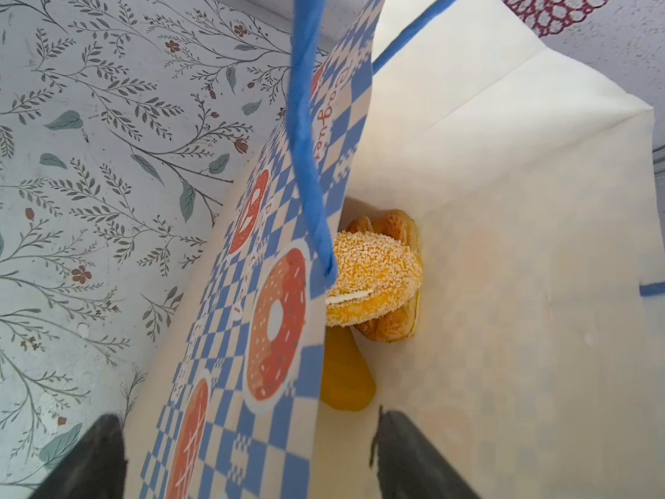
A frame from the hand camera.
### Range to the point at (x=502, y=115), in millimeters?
Roughly 247 mm from the viewpoint.

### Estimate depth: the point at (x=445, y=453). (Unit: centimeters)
Around 25.7 cm.

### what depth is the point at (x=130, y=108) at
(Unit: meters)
Looks like 0.356 m.

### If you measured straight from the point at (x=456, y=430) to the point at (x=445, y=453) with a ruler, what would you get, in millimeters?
Close to 14 mm.

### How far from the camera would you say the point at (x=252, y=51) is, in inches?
About 17.9 in from the camera.

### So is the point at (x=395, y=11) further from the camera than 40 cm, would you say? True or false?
false

